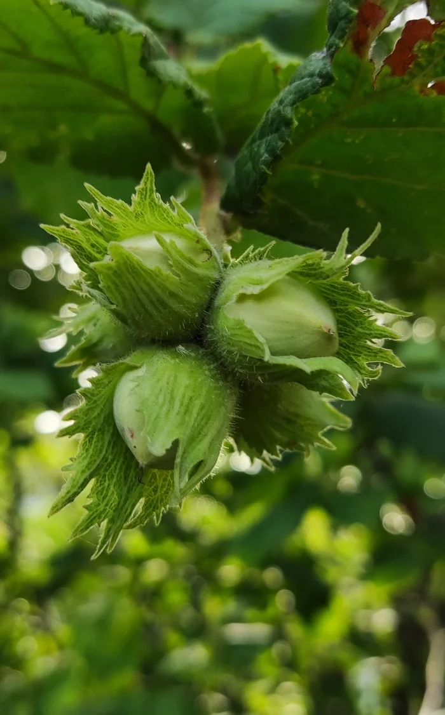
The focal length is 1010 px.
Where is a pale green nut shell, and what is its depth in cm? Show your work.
Position in the image: (175, 411)
Endpoints: (159, 347), (192, 486)
Size in the image = √((192 − 159)² + (486 − 347)²) = 143 px
Real size ≈ 2.1 cm
Depth = focal length × real size ÷ size in the image = 1010 × 2.1 ÷ 143 = 14.8 cm
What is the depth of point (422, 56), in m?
0.158
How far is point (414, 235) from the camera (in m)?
0.179
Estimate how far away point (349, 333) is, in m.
0.155
